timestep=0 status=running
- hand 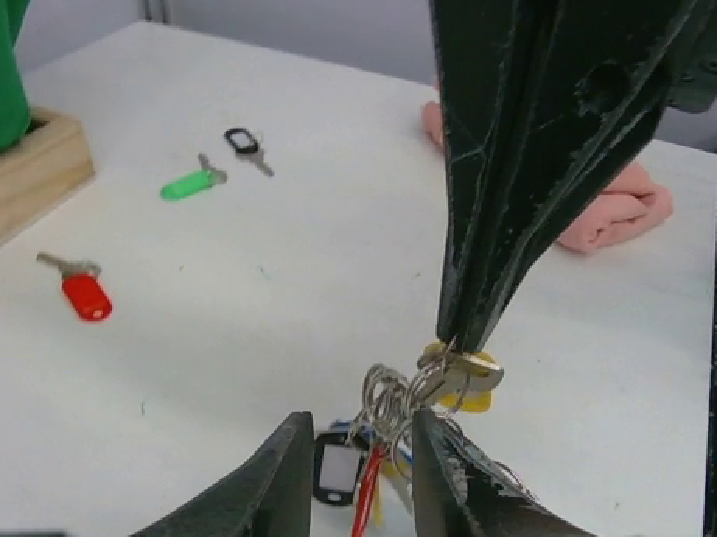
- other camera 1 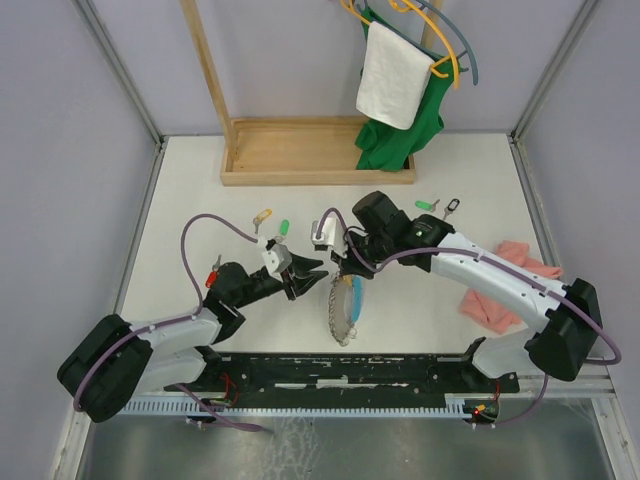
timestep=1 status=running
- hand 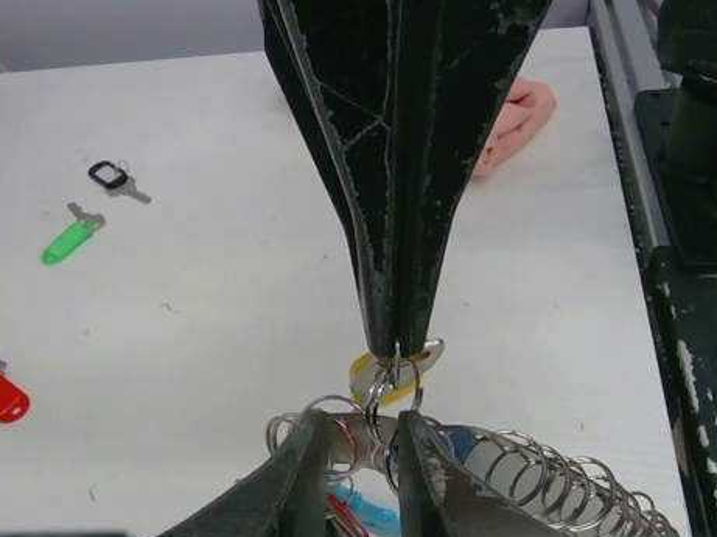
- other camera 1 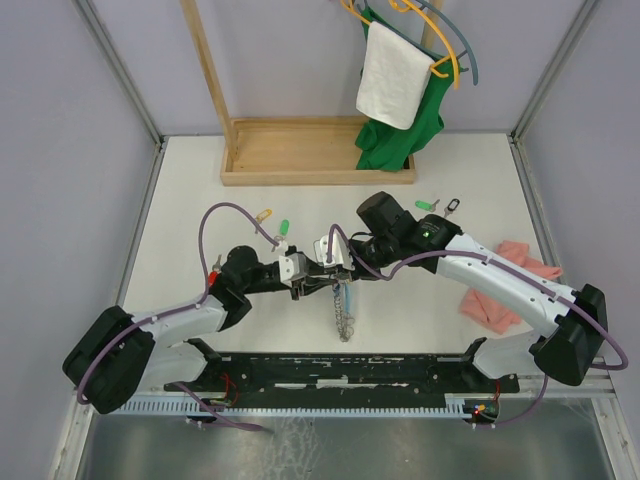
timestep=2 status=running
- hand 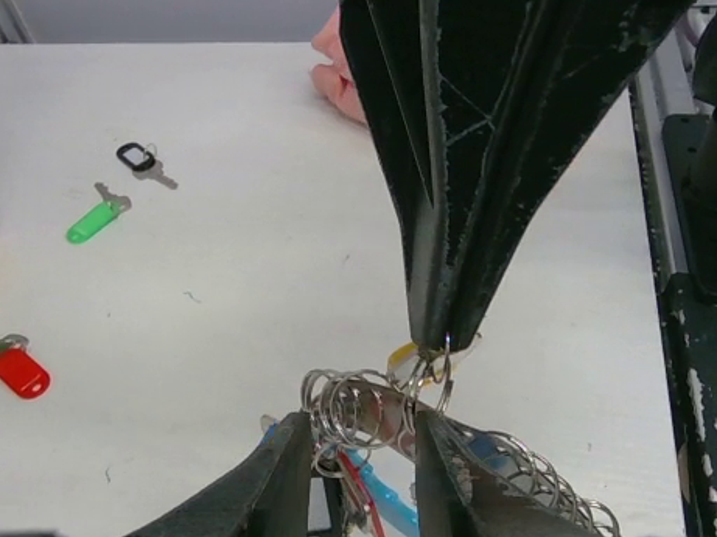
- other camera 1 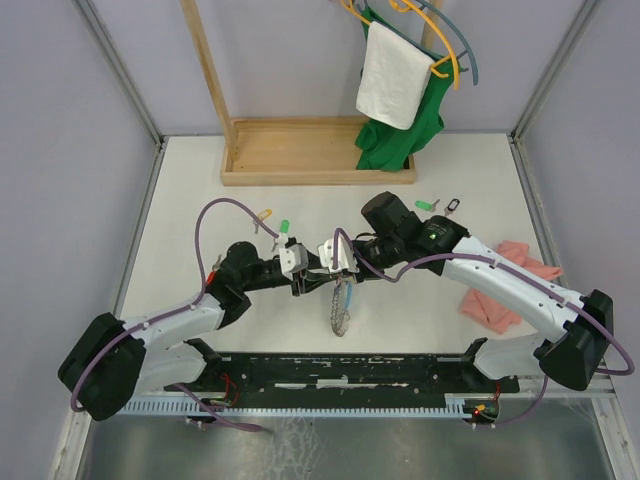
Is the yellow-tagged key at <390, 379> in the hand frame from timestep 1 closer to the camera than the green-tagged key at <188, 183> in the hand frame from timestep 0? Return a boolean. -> true
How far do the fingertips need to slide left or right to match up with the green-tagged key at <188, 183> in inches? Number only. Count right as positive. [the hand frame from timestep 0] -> -5.7
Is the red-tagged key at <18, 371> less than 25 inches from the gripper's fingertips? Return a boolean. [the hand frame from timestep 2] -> true
